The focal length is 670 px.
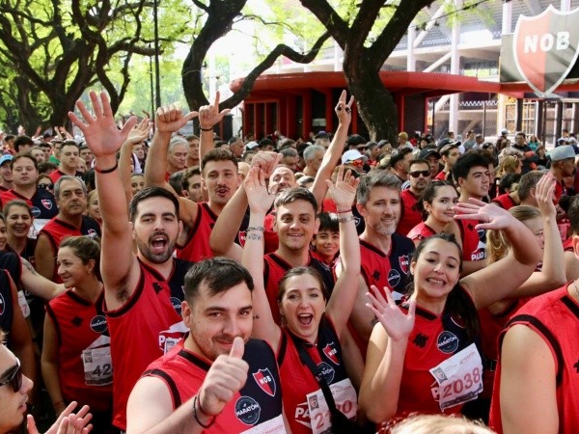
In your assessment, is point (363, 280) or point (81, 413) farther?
point (363, 280)

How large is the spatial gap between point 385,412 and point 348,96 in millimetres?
21440

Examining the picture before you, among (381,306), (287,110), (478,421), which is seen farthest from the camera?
(287,110)

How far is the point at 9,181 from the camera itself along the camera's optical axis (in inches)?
335

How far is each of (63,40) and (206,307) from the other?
62.8 feet

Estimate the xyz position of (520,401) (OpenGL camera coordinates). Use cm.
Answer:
(82, -65, -235)

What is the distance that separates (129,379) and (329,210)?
3.13 m

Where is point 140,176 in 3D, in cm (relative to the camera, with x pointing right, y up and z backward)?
(-145, 39, -651)

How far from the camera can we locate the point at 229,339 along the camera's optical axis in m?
2.81

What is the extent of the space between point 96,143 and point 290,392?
1.60 meters

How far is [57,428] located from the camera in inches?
95.6

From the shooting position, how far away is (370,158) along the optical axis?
10.9m

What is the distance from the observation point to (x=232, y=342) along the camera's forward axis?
9.22 feet

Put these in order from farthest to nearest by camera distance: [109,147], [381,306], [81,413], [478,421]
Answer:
[109,147]
[381,306]
[81,413]
[478,421]

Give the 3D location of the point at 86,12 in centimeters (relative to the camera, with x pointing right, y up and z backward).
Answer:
(-535, 540, -1761)

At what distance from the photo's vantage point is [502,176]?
28.1 feet

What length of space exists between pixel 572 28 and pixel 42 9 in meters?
17.3

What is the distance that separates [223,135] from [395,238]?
83.7 feet

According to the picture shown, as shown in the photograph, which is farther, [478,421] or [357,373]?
[357,373]

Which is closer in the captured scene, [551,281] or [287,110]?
[551,281]

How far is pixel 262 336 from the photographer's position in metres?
3.22

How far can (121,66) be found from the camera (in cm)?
3304

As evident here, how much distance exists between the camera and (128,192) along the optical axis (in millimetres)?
5093
